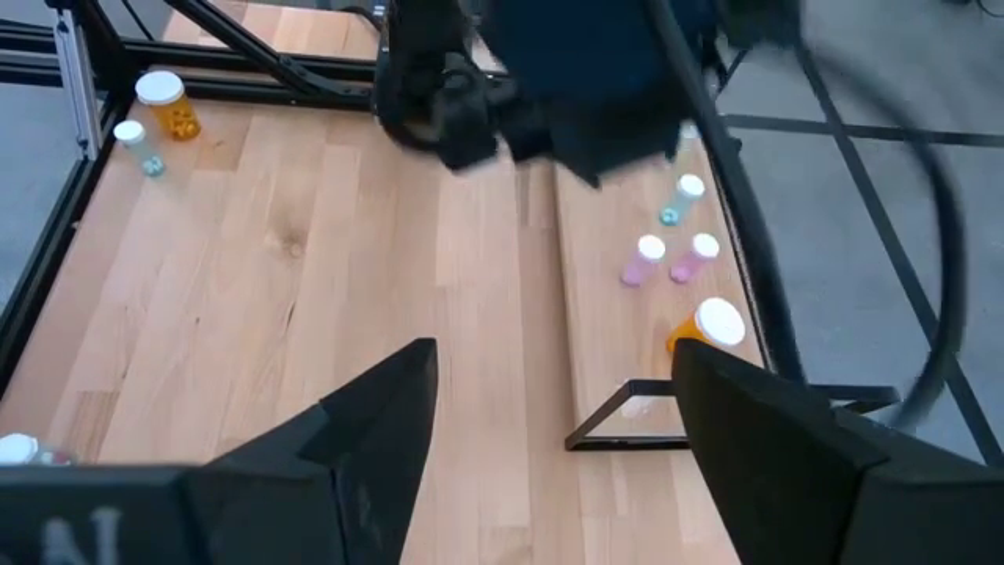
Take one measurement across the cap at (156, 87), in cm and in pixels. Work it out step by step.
Real span ~ 4.8 cm
Edge pixels: (135, 87), (182, 87)
Span in the image = 182 - 135 = 47 px
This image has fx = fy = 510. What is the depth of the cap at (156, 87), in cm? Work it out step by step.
Distance from the camera = focal length * real span / span in the image = 510 * 4.8 / 47 = 52.1 cm
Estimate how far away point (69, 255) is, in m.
0.515
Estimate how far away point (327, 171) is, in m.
0.604
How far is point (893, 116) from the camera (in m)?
2.111
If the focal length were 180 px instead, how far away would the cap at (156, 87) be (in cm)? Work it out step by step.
Distance from the camera = focal length * real span / span in the image = 180 * 4.8 / 47 = 18.4 cm
